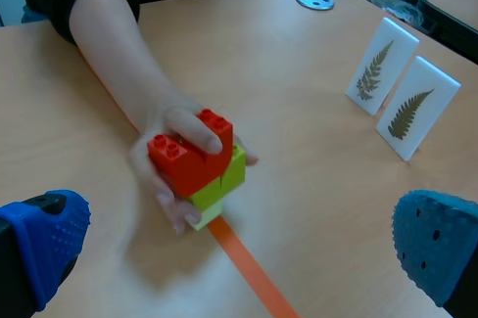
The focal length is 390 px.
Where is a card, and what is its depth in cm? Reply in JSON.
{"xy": [426, 89], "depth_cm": 41.5}
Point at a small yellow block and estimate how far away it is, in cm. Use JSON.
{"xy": [232, 177], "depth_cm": 34.5}
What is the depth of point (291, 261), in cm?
36.0
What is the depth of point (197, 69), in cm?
53.1
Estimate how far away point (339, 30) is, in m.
0.65
